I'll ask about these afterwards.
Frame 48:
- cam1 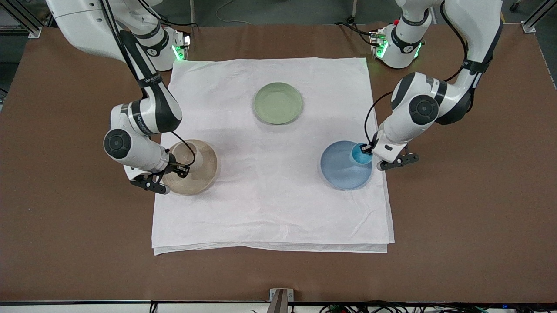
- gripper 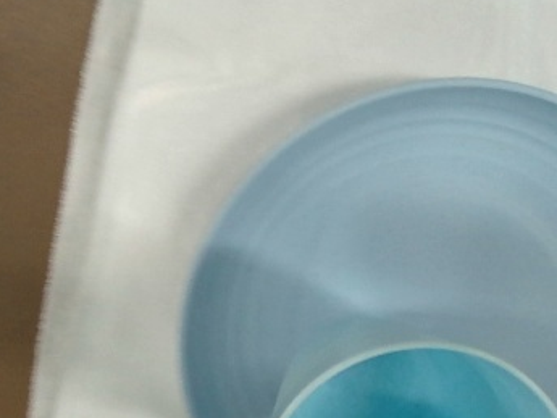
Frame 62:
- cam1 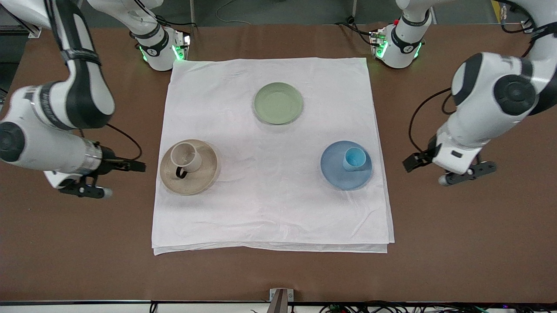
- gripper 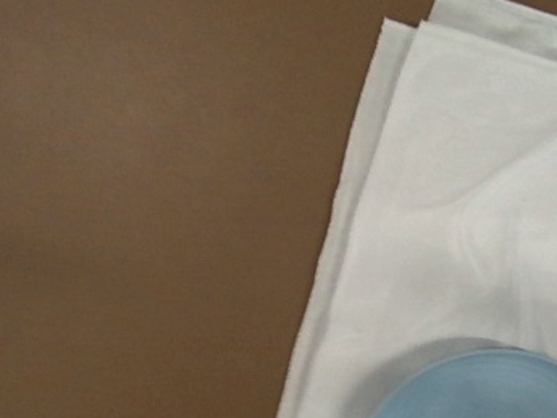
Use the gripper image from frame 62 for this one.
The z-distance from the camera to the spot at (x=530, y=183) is 42.3 centimetres.
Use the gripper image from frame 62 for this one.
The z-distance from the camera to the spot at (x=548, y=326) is 42.4 centimetres.
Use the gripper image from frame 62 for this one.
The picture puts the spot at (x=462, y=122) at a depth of 42.4 centimetres.
